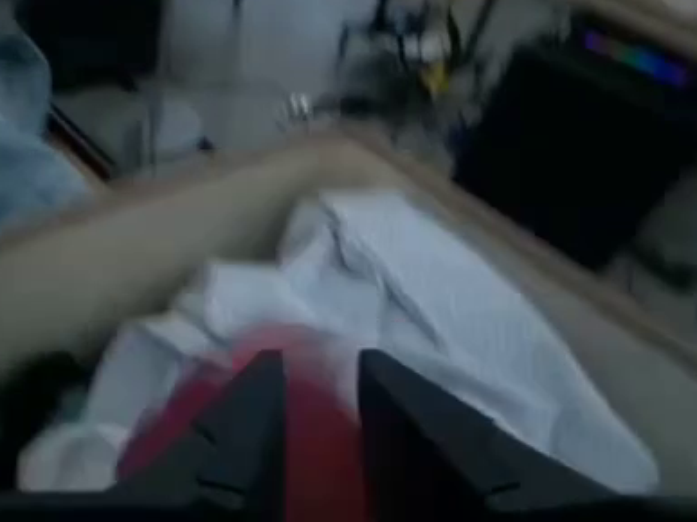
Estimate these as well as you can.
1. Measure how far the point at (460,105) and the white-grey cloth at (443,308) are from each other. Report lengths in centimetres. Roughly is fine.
237 cm
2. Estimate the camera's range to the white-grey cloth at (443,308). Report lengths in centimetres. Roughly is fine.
27 cm
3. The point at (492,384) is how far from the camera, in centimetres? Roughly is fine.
25 cm
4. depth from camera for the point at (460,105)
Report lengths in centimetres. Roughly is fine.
252 cm
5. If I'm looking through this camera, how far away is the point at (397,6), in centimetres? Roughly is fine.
273 cm
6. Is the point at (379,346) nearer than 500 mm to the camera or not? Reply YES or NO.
YES
